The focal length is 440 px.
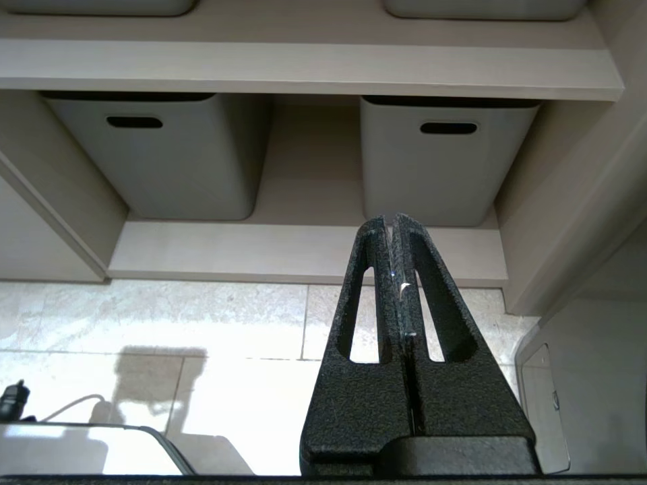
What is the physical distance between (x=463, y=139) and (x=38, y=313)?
0.743m

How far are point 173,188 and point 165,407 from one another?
341 mm

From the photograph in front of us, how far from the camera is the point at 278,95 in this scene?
94.1 centimetres

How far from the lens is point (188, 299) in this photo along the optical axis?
0.764 meters

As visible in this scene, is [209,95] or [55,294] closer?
[209,95]

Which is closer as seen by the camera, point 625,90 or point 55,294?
point 625,90

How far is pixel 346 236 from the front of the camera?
779mm

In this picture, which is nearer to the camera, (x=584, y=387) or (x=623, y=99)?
(x=623, y=99)

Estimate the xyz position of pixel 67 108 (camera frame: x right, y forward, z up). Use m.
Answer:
(-0.332, 0.582, 0.174)

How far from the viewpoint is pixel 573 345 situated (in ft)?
1.553

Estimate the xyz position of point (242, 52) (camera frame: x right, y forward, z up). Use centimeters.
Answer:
(-8.3, 45.0, 19.5)

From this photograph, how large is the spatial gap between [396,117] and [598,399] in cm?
39.4

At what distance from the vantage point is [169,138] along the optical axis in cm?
62.0

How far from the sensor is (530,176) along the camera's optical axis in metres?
0.612

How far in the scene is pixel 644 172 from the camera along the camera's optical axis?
39.3cm

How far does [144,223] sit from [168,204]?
0.084m

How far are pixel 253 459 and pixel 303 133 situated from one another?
619 millimetres

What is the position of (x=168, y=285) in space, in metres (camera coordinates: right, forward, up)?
(-0.272, 0.780, -0.077)

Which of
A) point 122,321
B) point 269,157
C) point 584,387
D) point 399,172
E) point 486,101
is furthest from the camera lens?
point 269,157

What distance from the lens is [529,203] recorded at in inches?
24.19

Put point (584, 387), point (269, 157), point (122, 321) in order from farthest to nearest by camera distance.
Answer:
point (269, 157)
point (122, 321)
point (584, 387)

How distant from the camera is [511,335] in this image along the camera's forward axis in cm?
69.9

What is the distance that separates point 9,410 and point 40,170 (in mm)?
301
